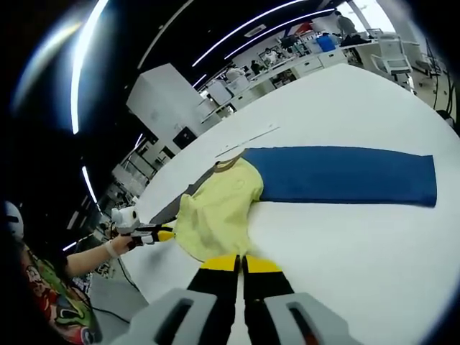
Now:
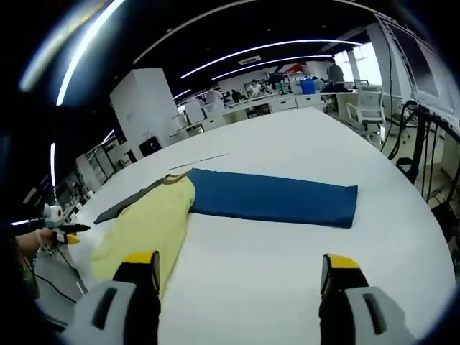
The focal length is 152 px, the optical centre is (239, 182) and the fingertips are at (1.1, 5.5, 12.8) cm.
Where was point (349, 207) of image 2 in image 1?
[430, 180]
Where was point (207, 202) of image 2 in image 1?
[275, 186]
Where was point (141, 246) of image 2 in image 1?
[213, 248]
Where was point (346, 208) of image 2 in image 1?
[427, 182]
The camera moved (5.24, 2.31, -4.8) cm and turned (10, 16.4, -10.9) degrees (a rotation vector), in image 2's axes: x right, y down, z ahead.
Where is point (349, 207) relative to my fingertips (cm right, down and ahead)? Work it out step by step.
Match in image 1: (430, 180)
Lens distortion: too large to triangulate
Estimated depth ~ 18.2 cm
Right of the camera ~ 16.6 cm
Down from the camera ~ 3.7 cm
From the fingertips = (right, down, depth) - fingertips = (16.6, 3.7, 18.2) - (1.1, 5.5, 12.8) = (15.5, -1.8, 5.4) cm
Would the fingertips close on that exact spot? no
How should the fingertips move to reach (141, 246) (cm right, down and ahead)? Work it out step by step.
Match in image 1: (213, 248)
Lens distortion: too large to triangulate
Estimated depth ~ 25.0 cm
Right of the camera ~ -20.6 cm
Down from the camera ~ 13.5 cm
From the fingertips = (right, down, depth) - fingertips = (-20.6, 13.5, 25.0) - (1.1, 5.5, 12.8) = (-21.7, 8.0, 12.2) cm
Would the fingertips close on that exact spot? no
